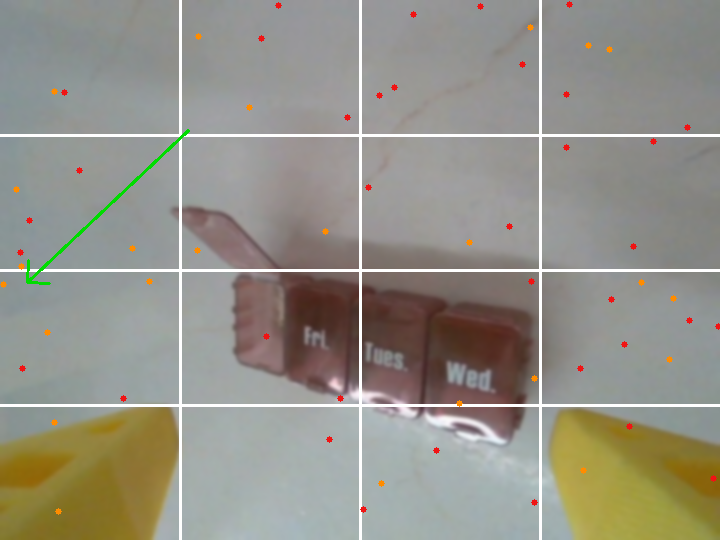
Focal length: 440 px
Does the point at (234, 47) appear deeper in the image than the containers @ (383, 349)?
Yes.
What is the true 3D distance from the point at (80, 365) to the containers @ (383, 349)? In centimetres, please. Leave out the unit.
23.7
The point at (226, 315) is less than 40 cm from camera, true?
Yes.
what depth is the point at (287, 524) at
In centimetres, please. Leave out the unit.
20.9
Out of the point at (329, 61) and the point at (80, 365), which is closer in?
point at (329, 61)
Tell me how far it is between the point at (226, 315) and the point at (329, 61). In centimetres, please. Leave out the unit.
12.3
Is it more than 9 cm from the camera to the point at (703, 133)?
Yes.
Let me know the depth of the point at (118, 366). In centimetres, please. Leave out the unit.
26.4
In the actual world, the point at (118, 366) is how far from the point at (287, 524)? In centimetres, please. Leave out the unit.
13.9
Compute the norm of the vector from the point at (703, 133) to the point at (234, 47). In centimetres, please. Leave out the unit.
17.4
